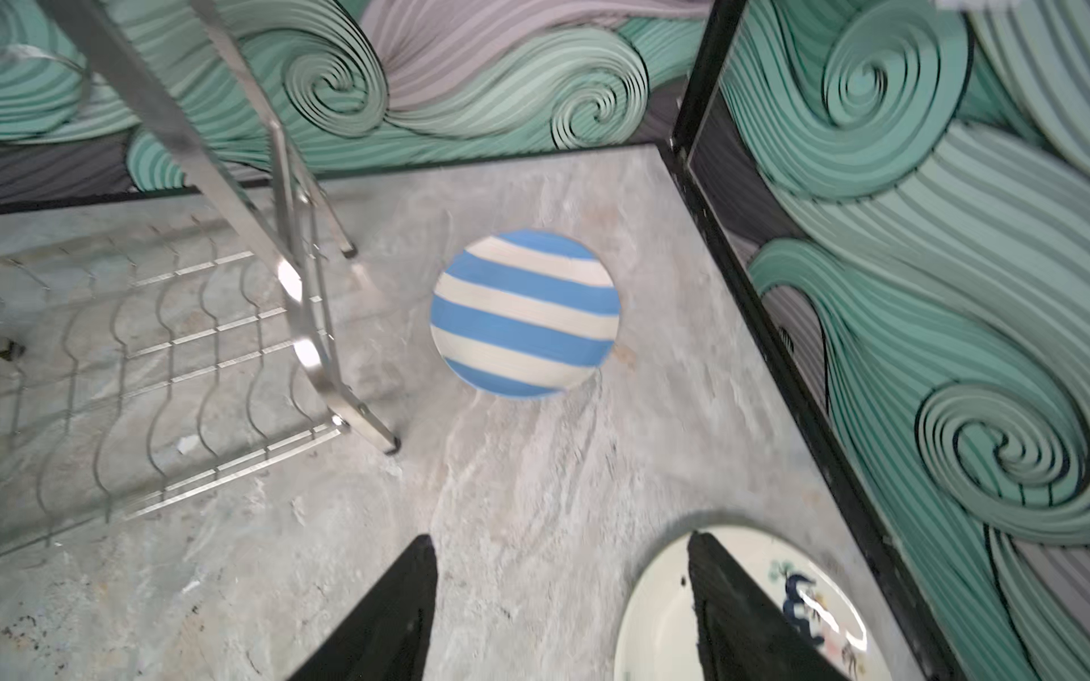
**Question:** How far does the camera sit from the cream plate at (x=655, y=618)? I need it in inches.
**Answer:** Approximately 11.6 inches.

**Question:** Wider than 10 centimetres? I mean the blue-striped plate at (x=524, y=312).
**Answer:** yes

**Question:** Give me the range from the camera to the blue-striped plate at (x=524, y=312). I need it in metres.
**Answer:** Depth: 0.414 metres.

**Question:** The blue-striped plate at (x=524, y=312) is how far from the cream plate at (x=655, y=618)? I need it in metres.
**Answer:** It's about 0.279 metres.

